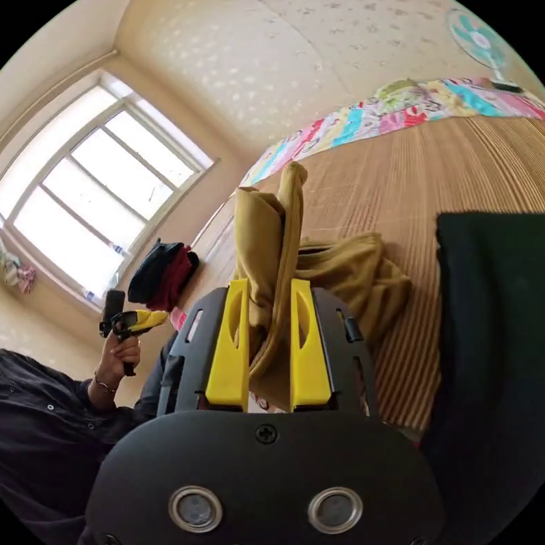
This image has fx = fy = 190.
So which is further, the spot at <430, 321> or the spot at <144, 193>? the spot at <144, 193>
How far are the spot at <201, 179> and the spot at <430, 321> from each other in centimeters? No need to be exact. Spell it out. two hundred eight centimetres
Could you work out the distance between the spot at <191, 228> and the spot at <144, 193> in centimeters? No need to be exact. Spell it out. sixty-three centimetres
